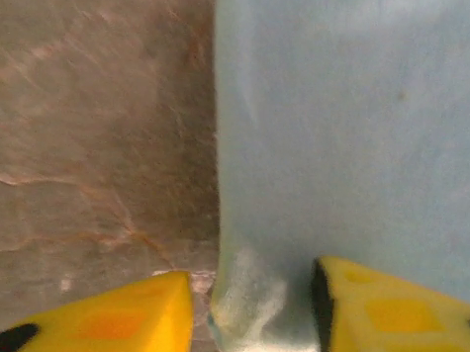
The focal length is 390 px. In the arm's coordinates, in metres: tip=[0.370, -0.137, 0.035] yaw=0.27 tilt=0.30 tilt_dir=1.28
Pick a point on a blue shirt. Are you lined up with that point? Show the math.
Blue shirt: at (253, 312)
Going straight down, the gripper lands at: (243, 248)
Error right in the image ≈ 0.002 m
Error up in the image ≈ -0.017 m
Image right, in the arm's axes = (cos(yaw), sin(yaw)) = (cos(0.27), sin(0.27)) = (0.964, 0.267)
Image up, in the arm's axes = (-sin(yaw), cos(yaw)) = (-0.267, 0.964)
Move = error right × image right + error up × image up = 0.002 × (0.964, 0.267) + (-0.017) × (-0.267, 0.964) = (0.006, -0.016) m
Goal = tip + move = (0.370, -0.137) + (0.006, -0.016) = (0.376, -0.153) m
Length of the move = √(0.006² + (-0.016)²) = 0.017 m
Lined up (within 0.02 m)? 0.017 < 0.02, so yes
